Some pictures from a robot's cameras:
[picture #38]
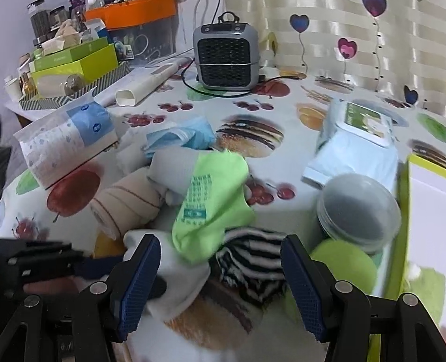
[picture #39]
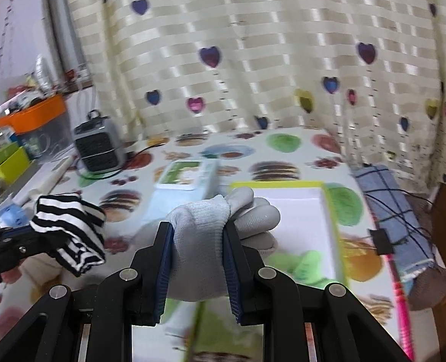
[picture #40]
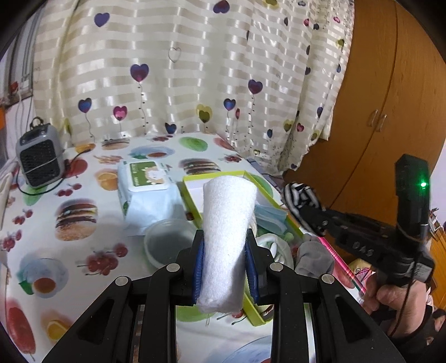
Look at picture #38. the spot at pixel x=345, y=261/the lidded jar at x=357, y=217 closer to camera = the spot at pixel x=345, y=261
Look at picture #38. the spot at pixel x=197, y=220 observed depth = 18.7 cm
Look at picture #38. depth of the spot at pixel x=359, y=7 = 38.4 cm
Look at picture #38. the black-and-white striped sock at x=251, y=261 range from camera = 16.2 cm
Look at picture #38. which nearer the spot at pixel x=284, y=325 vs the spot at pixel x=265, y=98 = the spot at pixel x=284, y=325
